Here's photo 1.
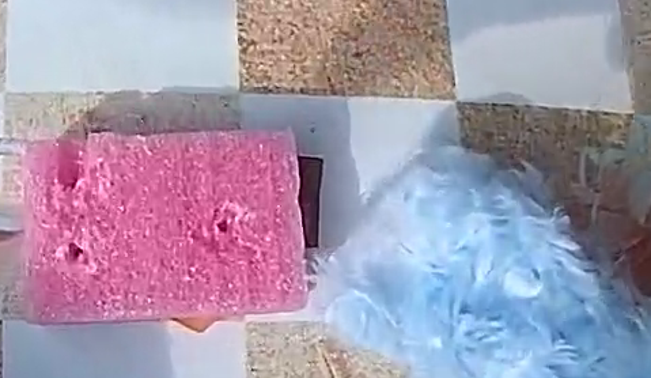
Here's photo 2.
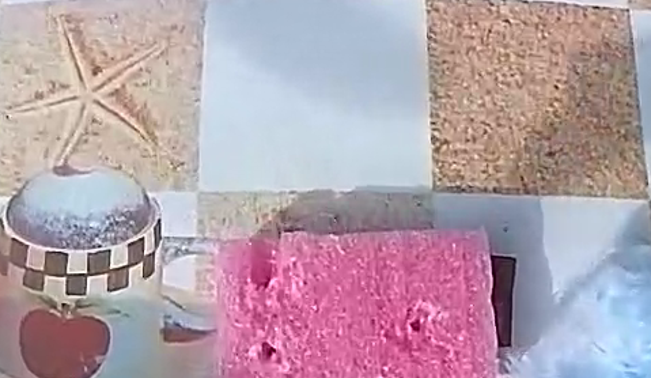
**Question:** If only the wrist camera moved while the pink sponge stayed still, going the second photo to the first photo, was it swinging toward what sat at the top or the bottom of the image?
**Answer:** the bottom

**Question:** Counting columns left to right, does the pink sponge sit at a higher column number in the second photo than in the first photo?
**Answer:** yes

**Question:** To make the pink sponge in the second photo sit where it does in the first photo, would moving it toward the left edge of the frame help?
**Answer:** yes

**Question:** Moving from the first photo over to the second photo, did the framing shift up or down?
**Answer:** up

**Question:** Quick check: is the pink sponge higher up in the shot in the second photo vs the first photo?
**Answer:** no

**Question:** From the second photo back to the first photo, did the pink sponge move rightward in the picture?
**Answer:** no

